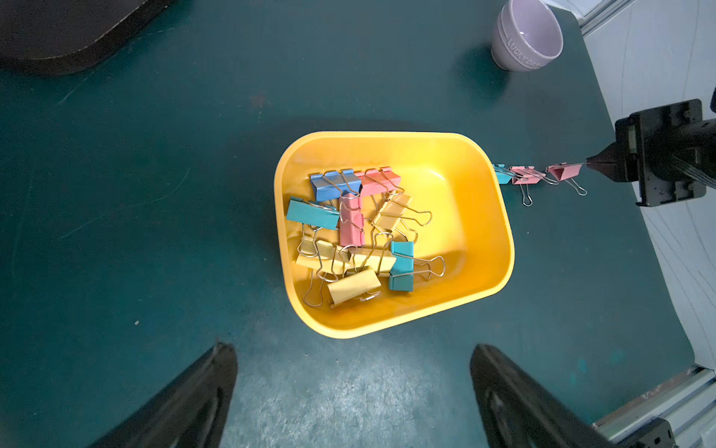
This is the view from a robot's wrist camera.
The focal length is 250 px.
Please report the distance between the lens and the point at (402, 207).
From the viewpoint of this photo, the point at (402, 207) is 11.7 in away.
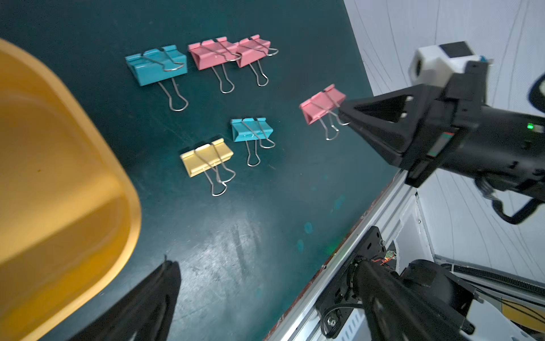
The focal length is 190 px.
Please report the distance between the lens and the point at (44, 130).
From the viewpoint of this photo, the point at (44, 130) is 6.0 in away.
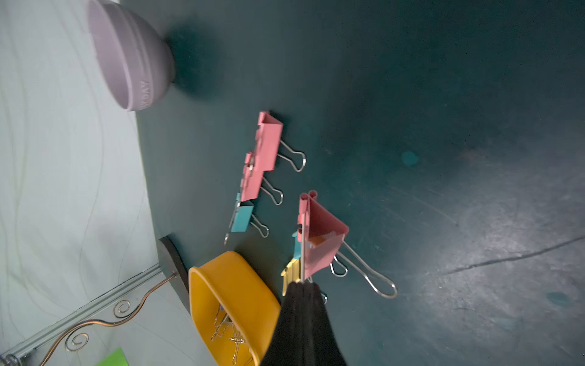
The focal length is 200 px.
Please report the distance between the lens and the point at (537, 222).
From the viewpoint of this photo, the point at (537, 222) is 4.2 in away.
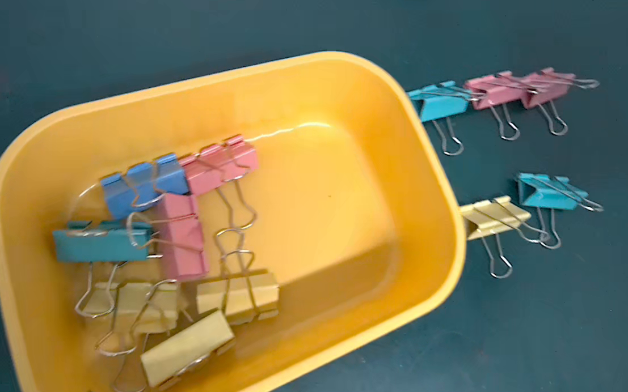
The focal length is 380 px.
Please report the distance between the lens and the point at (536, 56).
From the viewpoint of this photo, the point at (536, 56) is 15.3 in away.
